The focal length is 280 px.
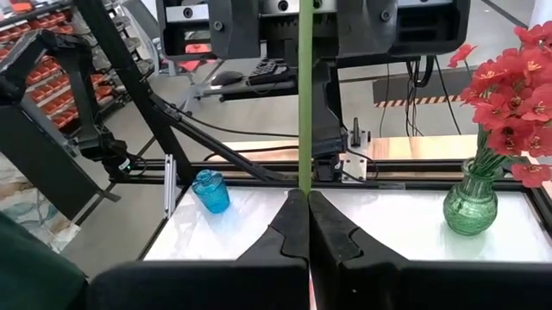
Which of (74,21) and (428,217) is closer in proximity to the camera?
(428,217)

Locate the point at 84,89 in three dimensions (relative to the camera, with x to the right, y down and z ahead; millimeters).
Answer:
(-510, -175, 720)

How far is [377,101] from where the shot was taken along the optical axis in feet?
7.768

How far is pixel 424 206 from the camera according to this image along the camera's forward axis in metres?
0.524

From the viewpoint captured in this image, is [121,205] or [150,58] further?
[150,58]

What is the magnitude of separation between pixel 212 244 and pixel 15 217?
84.32 inches

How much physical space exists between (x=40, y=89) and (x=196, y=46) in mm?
3896

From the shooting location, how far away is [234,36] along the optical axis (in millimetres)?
150

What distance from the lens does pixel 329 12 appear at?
0.542 ft

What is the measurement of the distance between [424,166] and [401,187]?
70mm

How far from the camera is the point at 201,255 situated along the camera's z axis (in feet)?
1.815

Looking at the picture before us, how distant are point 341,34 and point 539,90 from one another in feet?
0.714

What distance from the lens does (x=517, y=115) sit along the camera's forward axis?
0.887ft

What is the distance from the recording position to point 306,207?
8.6 cm

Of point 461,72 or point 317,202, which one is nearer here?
point 317,202

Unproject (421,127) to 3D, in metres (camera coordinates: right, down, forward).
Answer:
(1.043, -0.217, 2.027)

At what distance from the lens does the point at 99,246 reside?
1.831m
